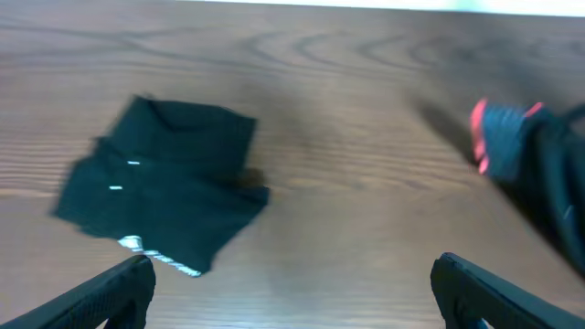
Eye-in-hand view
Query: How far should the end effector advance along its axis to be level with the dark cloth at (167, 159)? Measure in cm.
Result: 25.8
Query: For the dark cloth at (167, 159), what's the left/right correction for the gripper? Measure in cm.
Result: 15.5 left
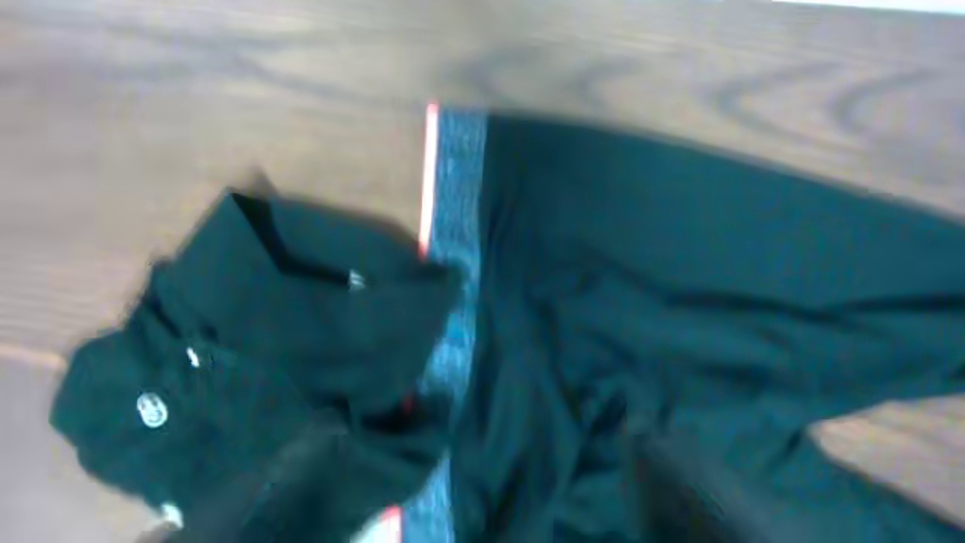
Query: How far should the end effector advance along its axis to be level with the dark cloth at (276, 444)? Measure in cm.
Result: 12.9
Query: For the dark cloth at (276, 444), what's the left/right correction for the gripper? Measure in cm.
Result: 11.5 left
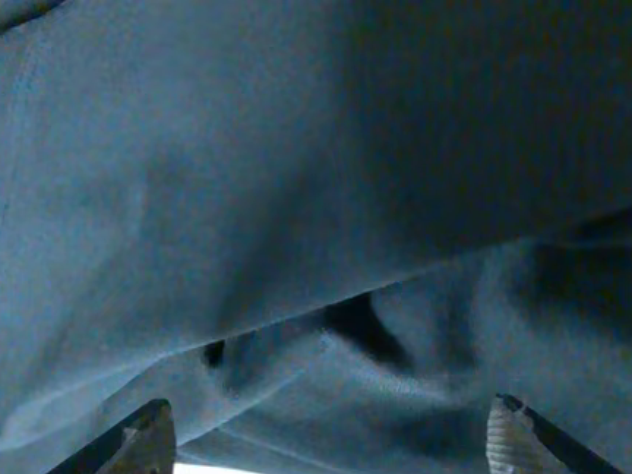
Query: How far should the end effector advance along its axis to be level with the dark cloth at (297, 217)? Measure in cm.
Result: 5.6
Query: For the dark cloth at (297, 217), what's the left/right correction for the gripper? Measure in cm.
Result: 0.9 left
